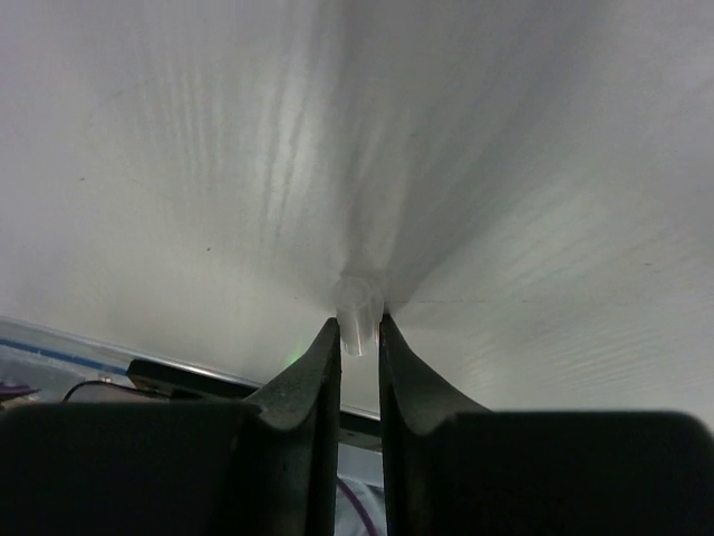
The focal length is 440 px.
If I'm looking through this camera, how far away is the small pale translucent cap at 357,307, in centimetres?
14.0 cm

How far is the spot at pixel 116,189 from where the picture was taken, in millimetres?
111 mm

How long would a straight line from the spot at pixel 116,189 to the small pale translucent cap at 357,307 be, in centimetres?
7.5 cm

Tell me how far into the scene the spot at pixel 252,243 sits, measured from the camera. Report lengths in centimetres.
12.3 cm

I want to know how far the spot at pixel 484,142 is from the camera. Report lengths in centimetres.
7.6 cm

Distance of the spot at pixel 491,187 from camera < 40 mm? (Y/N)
N

